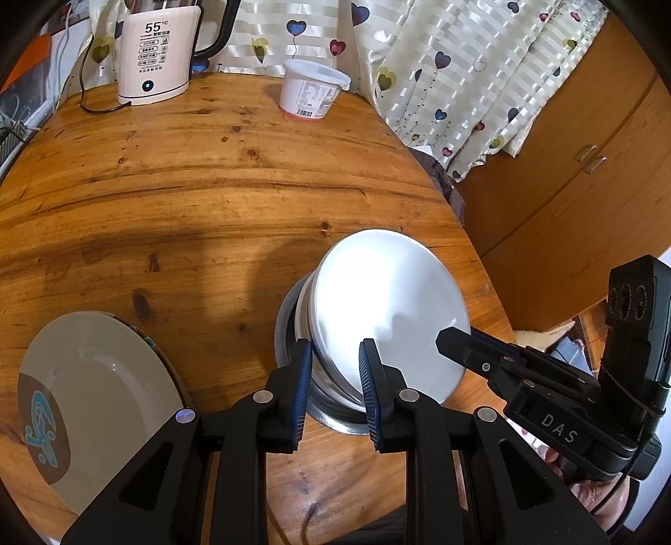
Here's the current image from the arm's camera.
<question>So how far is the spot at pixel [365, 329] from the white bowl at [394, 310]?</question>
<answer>0.028 m.</answer>
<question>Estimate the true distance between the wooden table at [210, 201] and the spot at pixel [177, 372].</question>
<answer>0.166 m.</answer>
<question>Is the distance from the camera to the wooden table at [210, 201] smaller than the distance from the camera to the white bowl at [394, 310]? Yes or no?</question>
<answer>No.</answer>
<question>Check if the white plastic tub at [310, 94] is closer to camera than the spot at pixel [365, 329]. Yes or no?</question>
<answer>No.</answer>
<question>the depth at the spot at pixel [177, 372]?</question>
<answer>0.143 m.</answer>
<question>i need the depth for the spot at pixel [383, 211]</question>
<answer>0.321 m.</answer>
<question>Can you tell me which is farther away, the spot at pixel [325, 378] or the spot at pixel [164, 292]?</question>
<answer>The spot at pixel [164, 292].</answer>
